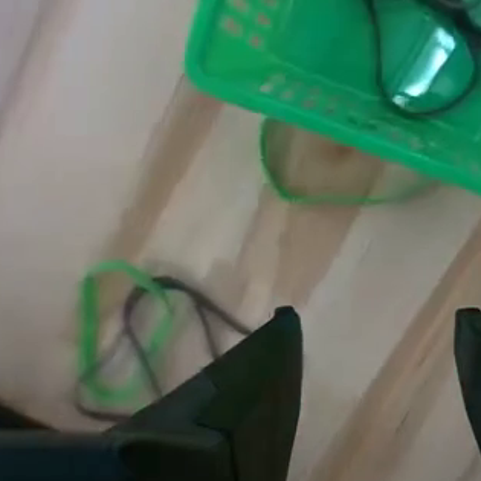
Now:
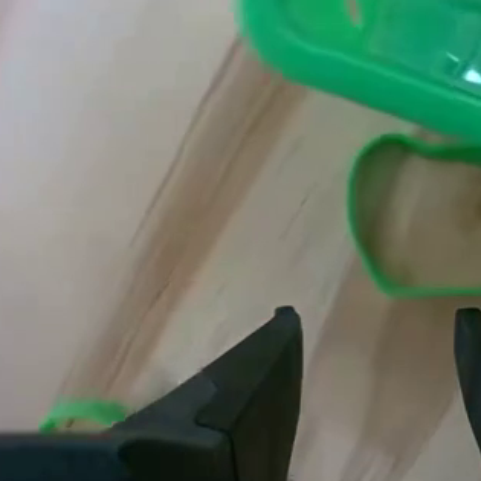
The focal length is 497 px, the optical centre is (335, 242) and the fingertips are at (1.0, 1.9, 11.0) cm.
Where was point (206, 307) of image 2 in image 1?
[182, 213]
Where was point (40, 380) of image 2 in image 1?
[81, 253]
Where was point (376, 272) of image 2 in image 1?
[279, 189]
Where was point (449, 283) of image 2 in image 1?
[324, 196]
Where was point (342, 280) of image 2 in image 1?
[260, 192]
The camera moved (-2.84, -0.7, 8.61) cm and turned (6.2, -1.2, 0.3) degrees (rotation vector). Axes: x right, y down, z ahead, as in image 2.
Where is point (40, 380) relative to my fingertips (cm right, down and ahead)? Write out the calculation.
Same point in image 1: (81, 253)
Lens distortion: small
Corrected for the turn = (81, 253) rotated by (-6.2, 1.2, -0.3) degrees = (92, 308)
Parallax in y = 308 − 380 = -72 px
Pixels from centre = 308 − 242 = 66 px
Depth = (focal length × move down − pixels from centre × move ahead) ÷ parallax = (497 × (-0.7) − 66 × 8.61) ÷ (-72) = (-347.9 − 568.26) ÷ (-72) = -916.16 ÷ (-72) = 12.7 cm
Right of the camera = (x − centre x) × depth ÷ focal length = (40 − 335) × 12.7 ÷ 497 = -7.5 cm
Down from the camera = (y − centre y) × depth ÷ focal length = (380 − 242) × 12.7 ÷ 497 = 3.5 cm
From the fingertips = (right, down, depth) − fingertips = (-7.5, 3.5, 12.7) − (1.0, 1.9, 11.0) = (-8.5, 1.6, 1.7) cm
If I closed now, would that point be between the fingertips? no
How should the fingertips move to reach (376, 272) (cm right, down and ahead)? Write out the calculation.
Same point in image 1: (279, 189)
Lens distortion: small
Corrected for the turn = (279, 189) rotated by (-6.2, 1.2, -0.3) degrees = (290, 243)
Parallax in x = 290 − 376 = -86 px
Pixels from centre = 290 − 335 = -45 px
Depth = (focal length × move right − pixels from centre × move ahead) ÷ parallax = (497 × (-2.84) − (-45) × 8.61) ÷ (-86) = (-1411.48 − (-387.45)) ÷ (-86) = -1024.03 ÷ (-86) = 11.9 cm
Right of the camera = (x − centre x) × depth ÷ focal length = (376 − 335) × 11.9 ÷ 497 = 1.0 cm
Down from the camera = (y − centre y) × depth ÷ focal length = (272 − 242) × 11.9 ÷ 497 = 0.7 cm
From the fingertips = (right, down, depth) − fingertips = (1.0, 0.7, 11.9) − (1.0, 1.9, 11.0) = (0.0, -1.2, 0.9) cm
If I closed now, would that point be between the fingertips? maybe
